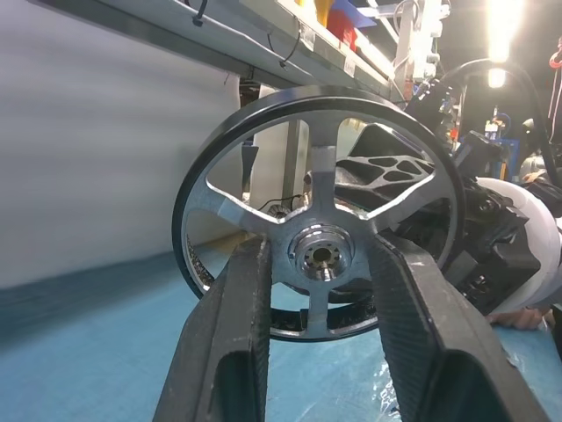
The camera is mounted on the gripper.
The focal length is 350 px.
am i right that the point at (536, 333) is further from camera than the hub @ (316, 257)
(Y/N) Y
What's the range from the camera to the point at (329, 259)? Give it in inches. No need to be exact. 4 inches
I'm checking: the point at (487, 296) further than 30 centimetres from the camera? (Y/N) N
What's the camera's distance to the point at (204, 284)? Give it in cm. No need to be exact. 10 centimetres
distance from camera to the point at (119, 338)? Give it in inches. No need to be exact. 17 inches
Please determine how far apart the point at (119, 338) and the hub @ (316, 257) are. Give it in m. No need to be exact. 0.40 metres
